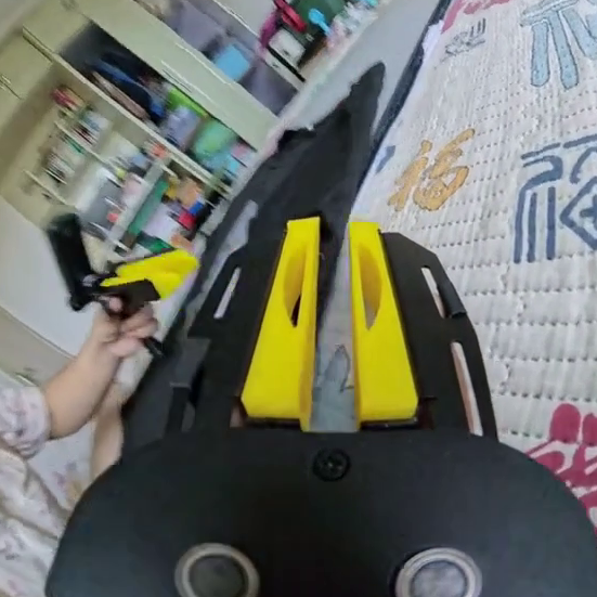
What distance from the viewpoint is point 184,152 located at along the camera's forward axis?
10.684 feet

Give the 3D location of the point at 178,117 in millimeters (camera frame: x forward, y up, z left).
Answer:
(3081, 2051, 1499)

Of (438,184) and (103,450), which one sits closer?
(438,184)

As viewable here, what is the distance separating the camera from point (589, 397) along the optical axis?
0.099 meters

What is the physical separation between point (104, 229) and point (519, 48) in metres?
4.071

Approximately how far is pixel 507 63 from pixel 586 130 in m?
0.159

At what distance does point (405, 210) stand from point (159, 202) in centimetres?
379.4

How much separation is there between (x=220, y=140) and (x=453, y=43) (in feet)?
11.750

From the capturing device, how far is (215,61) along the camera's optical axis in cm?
305.8

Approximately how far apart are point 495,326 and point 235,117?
3.861 m

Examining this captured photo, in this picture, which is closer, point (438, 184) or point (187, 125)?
point (438, 184)

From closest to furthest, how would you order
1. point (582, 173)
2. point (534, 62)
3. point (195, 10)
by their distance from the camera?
point (582, 173)
point (534, 62)
point (195, 10)

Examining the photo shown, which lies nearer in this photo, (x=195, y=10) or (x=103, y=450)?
(x=103, y=450)

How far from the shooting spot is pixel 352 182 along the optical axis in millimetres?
342

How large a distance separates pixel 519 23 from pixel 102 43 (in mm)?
4423

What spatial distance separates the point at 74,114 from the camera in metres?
2.902

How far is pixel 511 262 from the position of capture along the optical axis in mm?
158

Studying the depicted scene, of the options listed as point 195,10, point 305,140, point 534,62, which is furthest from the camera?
point 195,10

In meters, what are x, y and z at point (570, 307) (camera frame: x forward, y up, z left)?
(0.120, -0.012, -0.138)

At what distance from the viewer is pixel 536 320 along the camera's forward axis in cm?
13.5

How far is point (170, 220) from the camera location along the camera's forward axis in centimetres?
355.3

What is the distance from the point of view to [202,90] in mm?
2980

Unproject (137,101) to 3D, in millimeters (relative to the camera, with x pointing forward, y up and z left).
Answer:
(2834, 2160, 1979)
